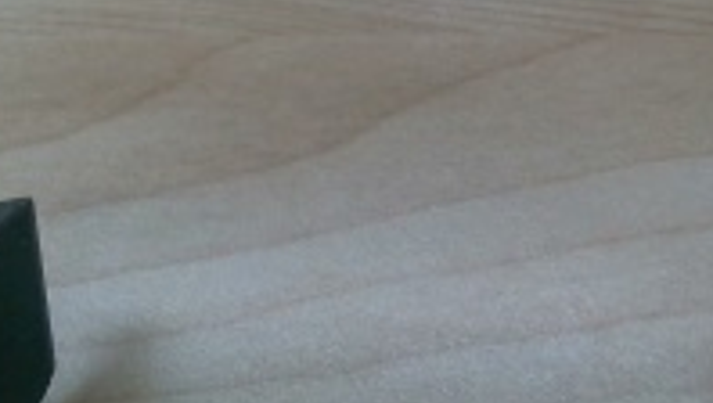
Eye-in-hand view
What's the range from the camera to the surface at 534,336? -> About 3.9 in.
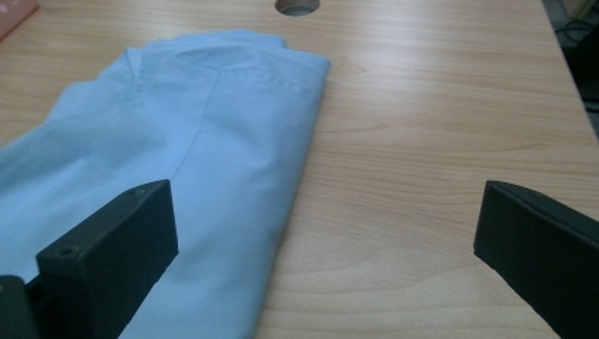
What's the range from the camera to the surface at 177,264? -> About 5.9 in.
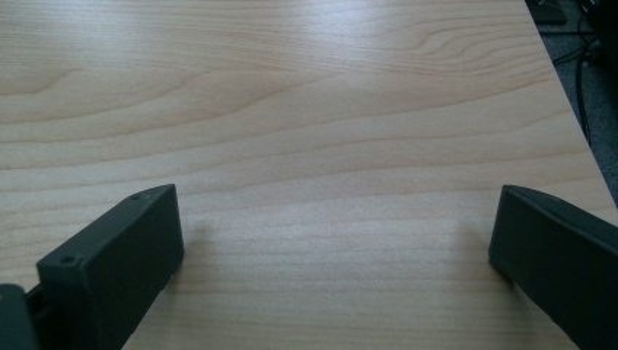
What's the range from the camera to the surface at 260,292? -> About 3.6 in.
